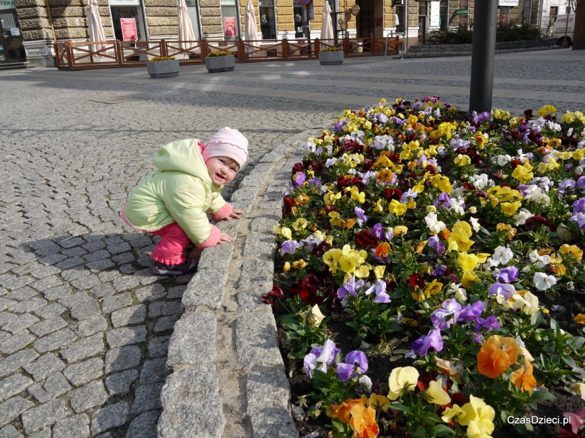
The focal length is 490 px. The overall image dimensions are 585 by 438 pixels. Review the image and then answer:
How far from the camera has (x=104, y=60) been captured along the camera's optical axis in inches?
874

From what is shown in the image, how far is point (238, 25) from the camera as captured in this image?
2606 cm

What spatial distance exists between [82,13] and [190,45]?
489 centimetres

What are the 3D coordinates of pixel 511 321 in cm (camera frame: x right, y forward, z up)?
(92, 206, -43)

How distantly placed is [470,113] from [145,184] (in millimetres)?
4676

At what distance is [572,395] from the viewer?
1.77 m

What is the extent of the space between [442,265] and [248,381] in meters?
1.14

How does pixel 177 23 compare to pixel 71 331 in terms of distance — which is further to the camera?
pixel 177 23

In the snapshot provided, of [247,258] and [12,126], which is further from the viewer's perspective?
[12,126]

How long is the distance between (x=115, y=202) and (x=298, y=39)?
22493 millimetres

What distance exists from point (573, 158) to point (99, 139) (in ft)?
19.1

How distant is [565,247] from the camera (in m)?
2.40

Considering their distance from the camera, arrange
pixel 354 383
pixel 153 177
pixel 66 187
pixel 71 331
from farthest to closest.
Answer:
pixel 66 187 → pixel 153 177 → pixel 71 331 → pixel 354 383

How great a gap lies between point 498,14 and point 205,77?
27.6 m

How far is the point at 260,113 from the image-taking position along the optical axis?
8.39 metres

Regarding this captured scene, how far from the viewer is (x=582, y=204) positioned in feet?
9.05

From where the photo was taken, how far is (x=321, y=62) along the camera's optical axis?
62.4 feet

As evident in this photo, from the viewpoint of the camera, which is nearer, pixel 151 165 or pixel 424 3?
pixel 151 165

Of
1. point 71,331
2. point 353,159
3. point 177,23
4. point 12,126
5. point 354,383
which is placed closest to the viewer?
point 354,383

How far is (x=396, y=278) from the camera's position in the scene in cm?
252

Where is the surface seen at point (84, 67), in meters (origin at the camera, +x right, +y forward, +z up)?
(-8.84, 20.95, 6.44)

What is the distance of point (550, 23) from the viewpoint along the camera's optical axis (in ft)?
127

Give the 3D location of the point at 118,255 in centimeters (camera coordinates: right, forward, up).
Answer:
(-119, 338, -25)
